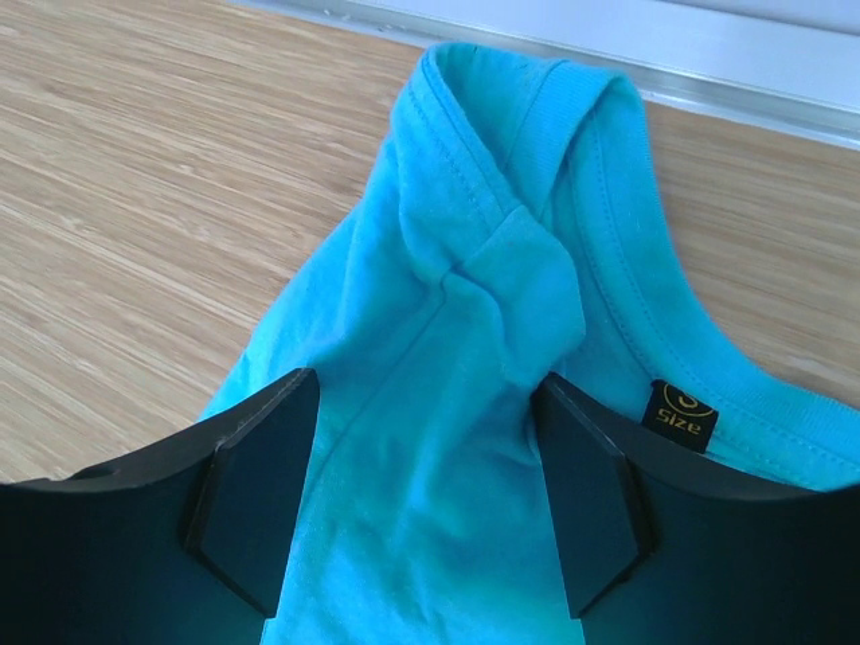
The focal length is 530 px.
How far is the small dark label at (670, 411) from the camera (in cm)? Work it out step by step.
Physical span ≈ 1.7 cm
Edge pixels: (649, 401), (711, 432)
Span in pixels = sqrt((711 - 649)^2 + (432 - 401)^2) = 69 px
Depth = focal length * physical span / span in pixels = 530 * 1.7 / 69 = 13.1 cm
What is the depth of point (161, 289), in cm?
19.9
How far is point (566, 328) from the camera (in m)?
0.135
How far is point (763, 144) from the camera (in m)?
0.139
